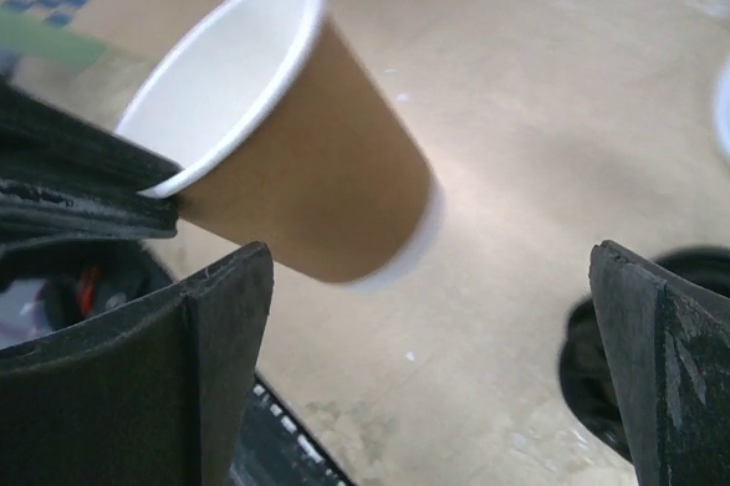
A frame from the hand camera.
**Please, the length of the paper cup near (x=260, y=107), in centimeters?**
10.9 cm

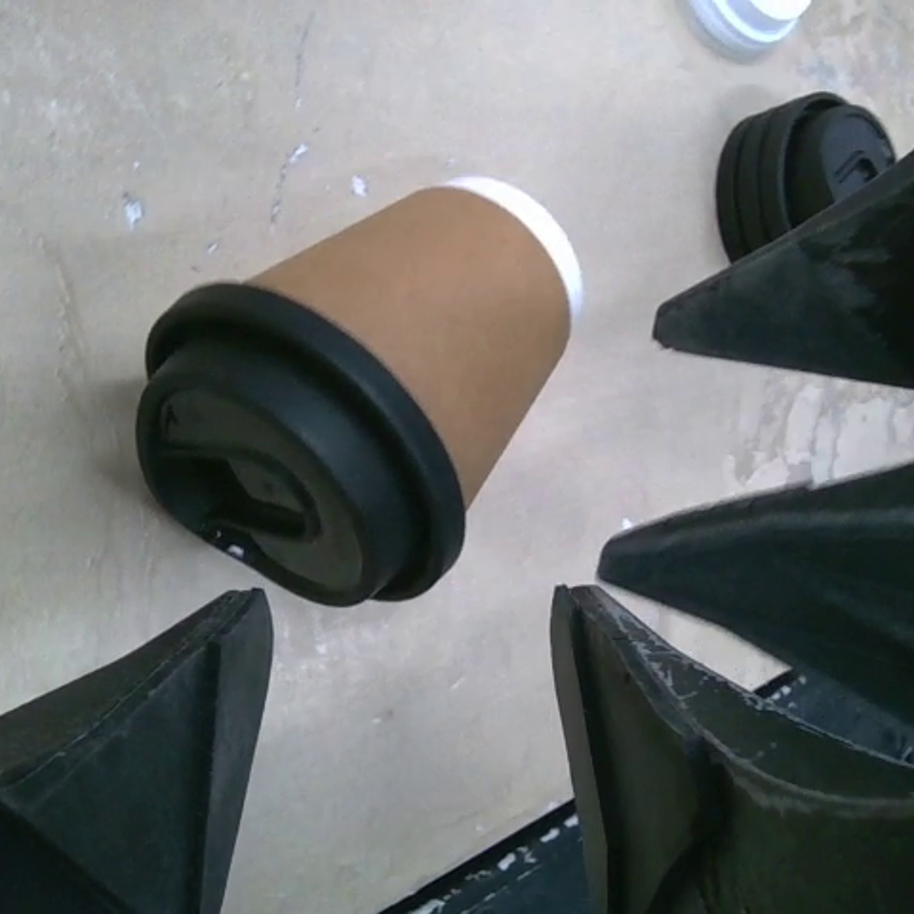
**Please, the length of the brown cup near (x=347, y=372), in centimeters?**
11.1 cm

